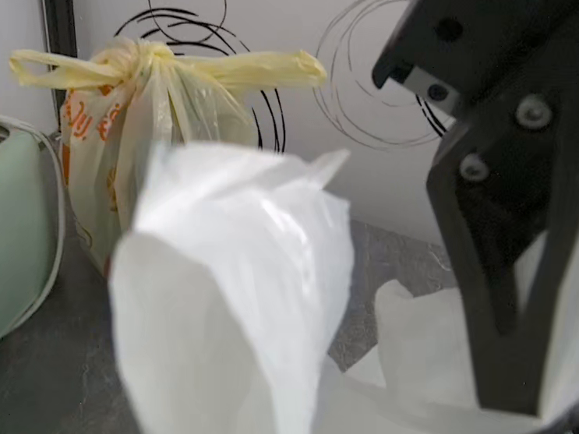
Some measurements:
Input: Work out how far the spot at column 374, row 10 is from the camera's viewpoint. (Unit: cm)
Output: The spot at column 374, row 10 sits about 68.0 centimeters away.
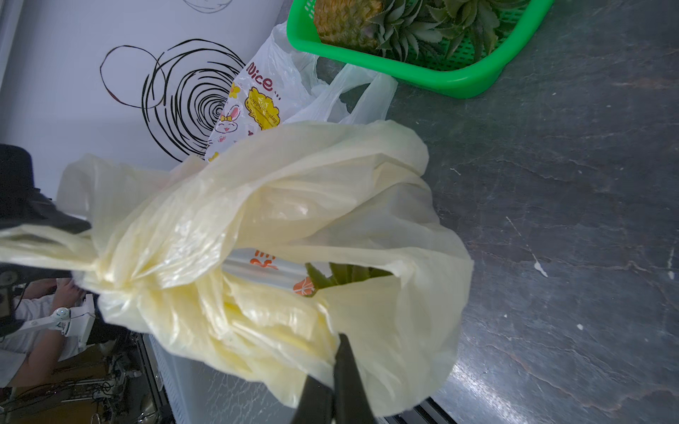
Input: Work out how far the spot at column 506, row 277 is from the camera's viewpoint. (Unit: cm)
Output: The spot at column 506, row 277 sits about 26.5 centimeters away.
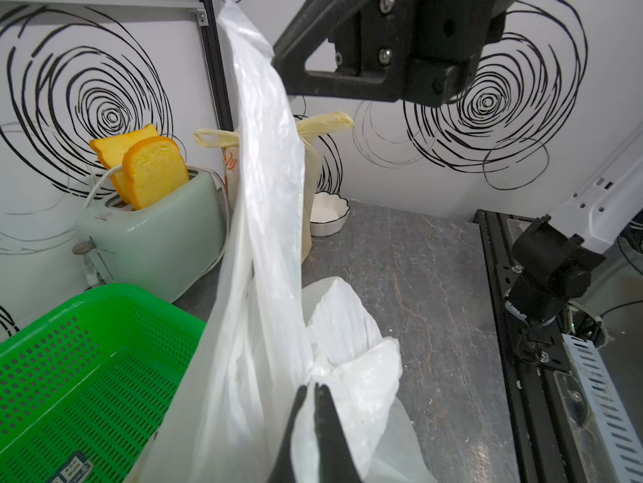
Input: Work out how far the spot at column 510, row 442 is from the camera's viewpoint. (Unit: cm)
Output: The spot at column 510, row 442 sits about 32.1 centimeters away.
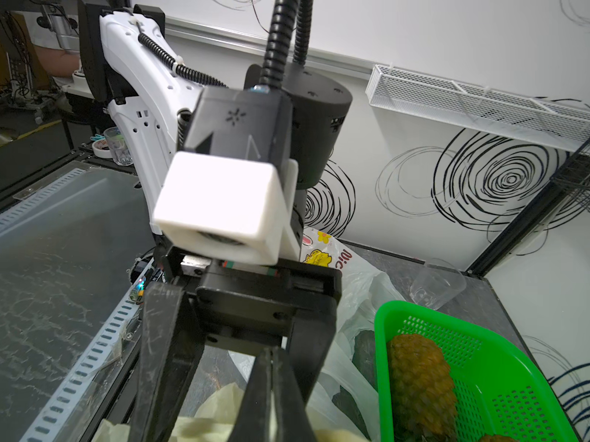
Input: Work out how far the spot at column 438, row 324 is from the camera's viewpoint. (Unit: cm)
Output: The spot at column 438, row 324 sits about 46.9 centimeters away.
